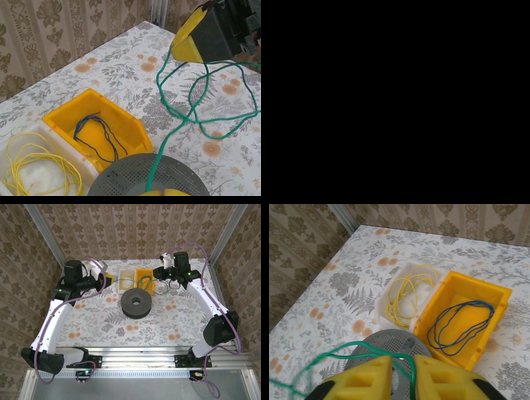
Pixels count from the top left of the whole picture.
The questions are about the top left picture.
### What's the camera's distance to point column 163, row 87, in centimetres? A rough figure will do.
66cm

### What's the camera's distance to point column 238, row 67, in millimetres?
729mm

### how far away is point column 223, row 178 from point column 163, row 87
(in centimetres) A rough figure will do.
28cm

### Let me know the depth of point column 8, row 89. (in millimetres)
609mm

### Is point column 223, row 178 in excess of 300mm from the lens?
yep

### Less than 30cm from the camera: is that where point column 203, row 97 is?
nope

